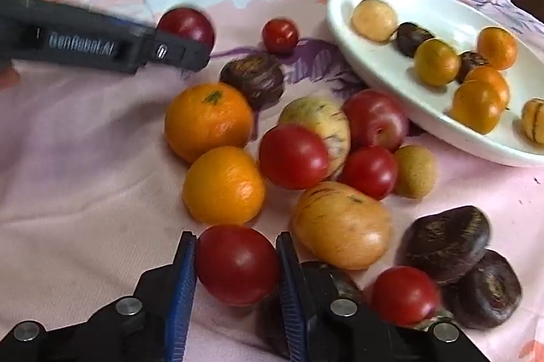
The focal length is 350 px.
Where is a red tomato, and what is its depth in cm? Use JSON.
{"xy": [237, 270], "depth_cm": 10.7}
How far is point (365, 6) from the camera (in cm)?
26.7
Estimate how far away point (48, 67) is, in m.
0.241
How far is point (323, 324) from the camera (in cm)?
7.4
